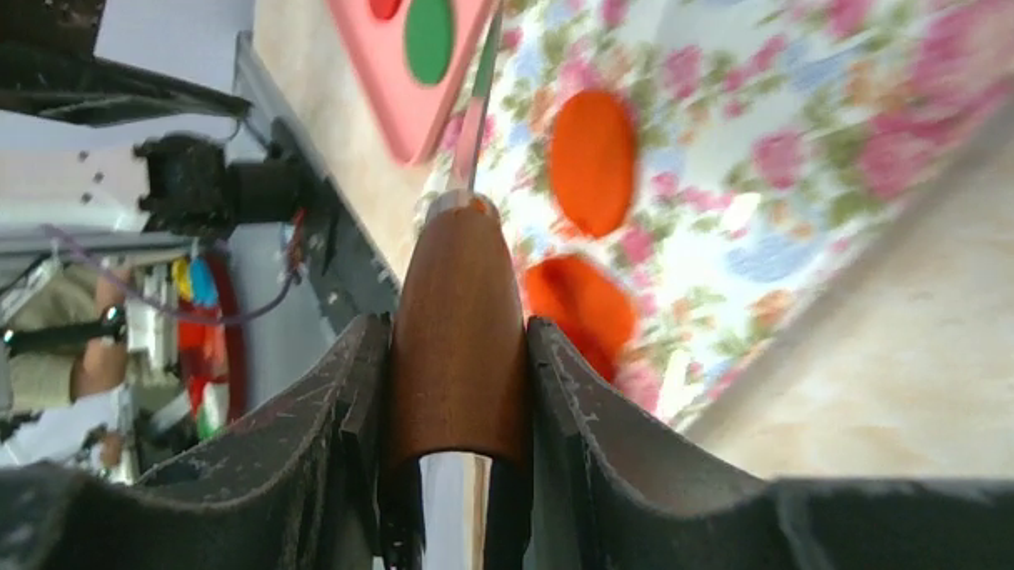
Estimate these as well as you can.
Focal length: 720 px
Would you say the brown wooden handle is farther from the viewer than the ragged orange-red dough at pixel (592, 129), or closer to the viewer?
closer

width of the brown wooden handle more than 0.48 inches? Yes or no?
yes

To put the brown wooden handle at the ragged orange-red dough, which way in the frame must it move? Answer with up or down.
up

